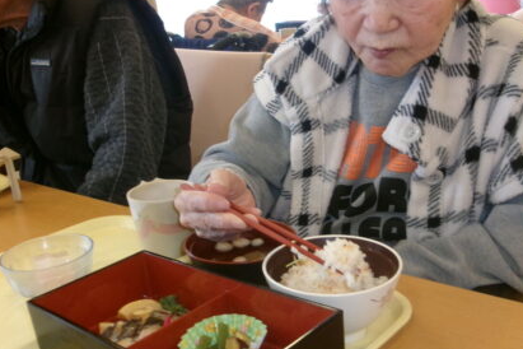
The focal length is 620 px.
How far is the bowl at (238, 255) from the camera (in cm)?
63.8
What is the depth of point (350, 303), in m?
0.525
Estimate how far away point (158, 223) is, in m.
0.728
